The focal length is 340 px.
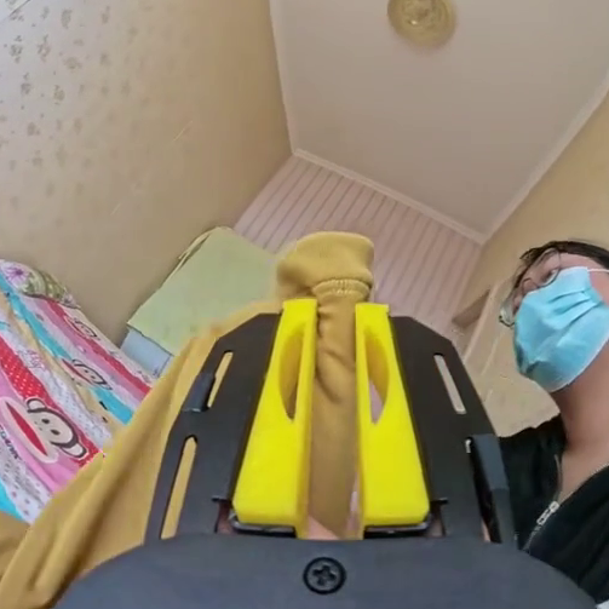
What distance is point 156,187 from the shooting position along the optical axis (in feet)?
7.723

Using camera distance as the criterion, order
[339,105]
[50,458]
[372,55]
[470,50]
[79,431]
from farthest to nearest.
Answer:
1. [339,105]
2. [372,55]
3. [470,50]
4. [79,431]
5. [50,458]

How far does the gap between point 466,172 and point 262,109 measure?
1.985 meters

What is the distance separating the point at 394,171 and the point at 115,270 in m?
2.749

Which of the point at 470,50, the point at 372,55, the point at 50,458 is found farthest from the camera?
the point at 372,55

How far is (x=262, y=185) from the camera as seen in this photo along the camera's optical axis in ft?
11.942

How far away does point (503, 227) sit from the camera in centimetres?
293.6

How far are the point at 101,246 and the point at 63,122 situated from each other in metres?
0.908

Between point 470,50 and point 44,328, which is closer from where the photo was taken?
point 44,328

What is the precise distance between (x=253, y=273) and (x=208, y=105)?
4.718 feet

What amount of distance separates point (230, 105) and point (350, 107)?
1085mm

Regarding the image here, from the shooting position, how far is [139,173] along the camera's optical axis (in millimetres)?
2143

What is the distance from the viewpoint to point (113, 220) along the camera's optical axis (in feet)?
7.012

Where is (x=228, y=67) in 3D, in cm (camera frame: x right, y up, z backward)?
(-62.2, 180.5, -224.8)

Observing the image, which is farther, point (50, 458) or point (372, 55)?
point (372, 55)

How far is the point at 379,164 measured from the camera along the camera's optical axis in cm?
332.9

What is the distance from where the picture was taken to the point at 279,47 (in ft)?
8.347

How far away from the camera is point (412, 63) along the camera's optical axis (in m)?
2.117

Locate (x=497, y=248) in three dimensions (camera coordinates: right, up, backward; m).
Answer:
(1.753, 0.521, -2.806)

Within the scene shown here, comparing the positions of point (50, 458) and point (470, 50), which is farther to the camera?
point (470, 50)

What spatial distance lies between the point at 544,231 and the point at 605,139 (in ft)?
2.323

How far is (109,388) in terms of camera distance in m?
1.204

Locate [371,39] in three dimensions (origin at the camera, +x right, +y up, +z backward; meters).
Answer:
(0.451, 1.994, -2.097)
